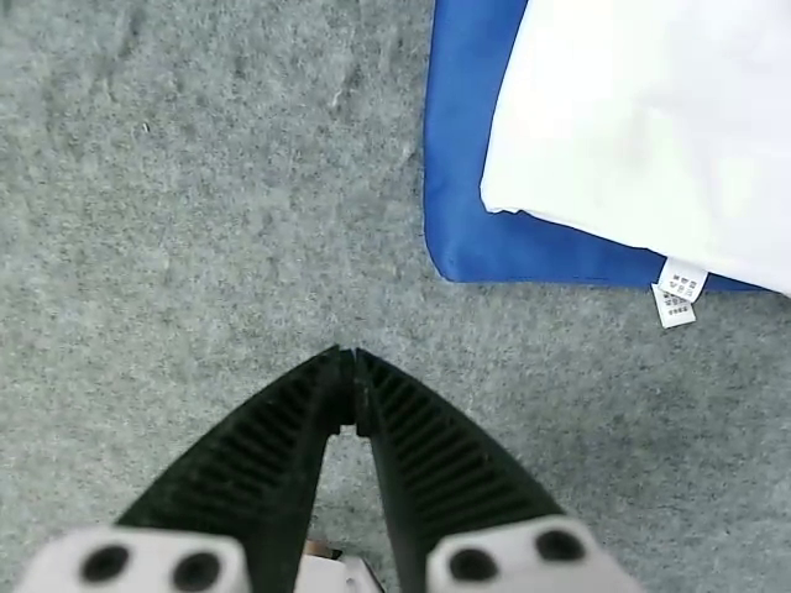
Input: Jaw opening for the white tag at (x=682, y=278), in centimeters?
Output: 1.5 cm
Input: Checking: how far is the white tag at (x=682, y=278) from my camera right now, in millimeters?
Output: 203 mm
